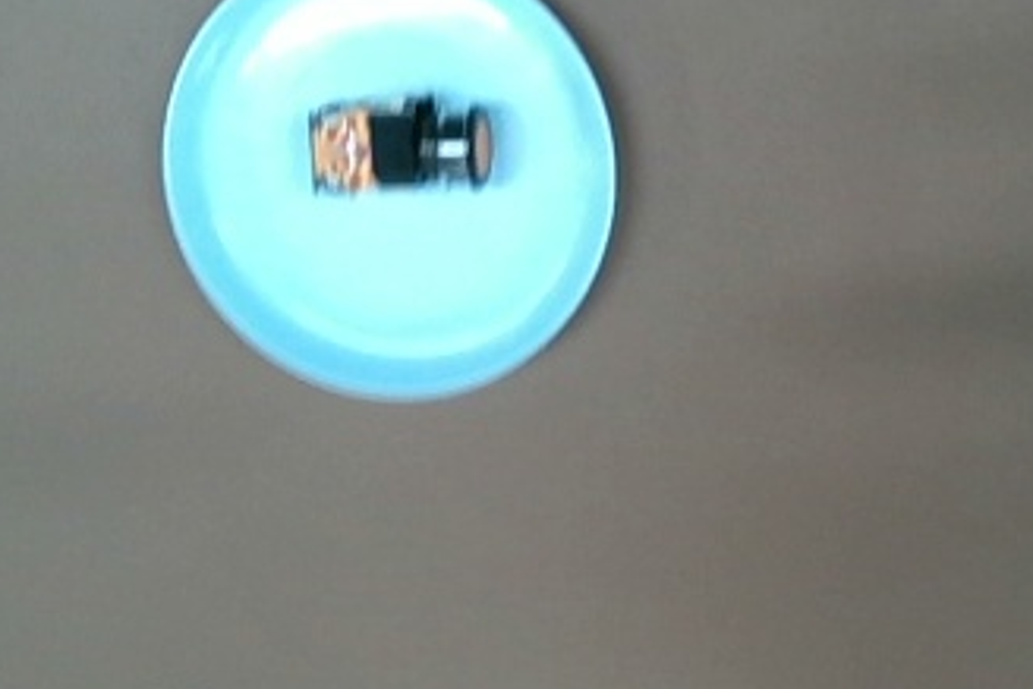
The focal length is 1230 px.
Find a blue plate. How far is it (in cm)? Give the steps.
Position in the image: (404, 291)
Endpoints: (165, 166), (612, 166)
Size in the image = 612 - 165 = 447 px
Real size ~ 18.1 cm
Distance = focal length * real size / size in the image = 1230 * 18.1 / 447 = 49.8 cm
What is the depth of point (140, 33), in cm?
50.1
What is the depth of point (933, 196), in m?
0.50
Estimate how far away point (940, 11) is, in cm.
47.9
